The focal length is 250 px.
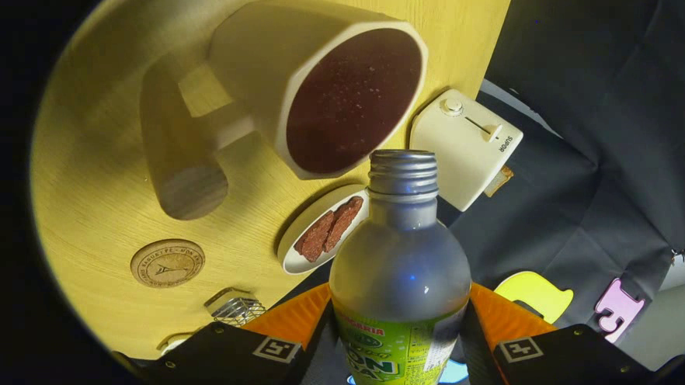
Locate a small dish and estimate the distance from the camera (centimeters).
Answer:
(316, 232), 34.6 centimeters

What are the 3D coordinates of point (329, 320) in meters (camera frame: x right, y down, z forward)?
(-0.010, 0.071, 0.109)

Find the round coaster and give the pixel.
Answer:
[167, 263]

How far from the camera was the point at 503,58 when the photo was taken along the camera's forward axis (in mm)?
556

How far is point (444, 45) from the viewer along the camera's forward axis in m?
0.26

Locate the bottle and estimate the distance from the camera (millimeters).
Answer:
(400,275), 85 millimeters

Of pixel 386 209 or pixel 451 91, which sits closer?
pixel 386 209

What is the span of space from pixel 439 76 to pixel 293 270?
392mm

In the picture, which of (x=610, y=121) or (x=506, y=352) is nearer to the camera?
(x=506, y=352)

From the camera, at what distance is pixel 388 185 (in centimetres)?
9.0

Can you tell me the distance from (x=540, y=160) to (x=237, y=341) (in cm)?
88.9

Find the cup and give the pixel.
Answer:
(320, 88)

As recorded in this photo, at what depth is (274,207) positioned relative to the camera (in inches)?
11.22

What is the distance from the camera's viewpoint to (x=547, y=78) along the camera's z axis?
0.48 m

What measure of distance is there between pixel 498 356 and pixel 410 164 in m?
0.09

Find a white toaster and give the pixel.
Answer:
(466, 147)

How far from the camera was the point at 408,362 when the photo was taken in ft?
0.30

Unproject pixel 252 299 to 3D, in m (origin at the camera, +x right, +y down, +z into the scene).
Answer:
(-0.146, 0.180, 0.336)

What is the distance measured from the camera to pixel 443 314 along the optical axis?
0.09 metres

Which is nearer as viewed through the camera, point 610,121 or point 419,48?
point 419,48

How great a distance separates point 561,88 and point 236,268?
90.5 cm

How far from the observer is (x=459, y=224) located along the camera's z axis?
0.62 m
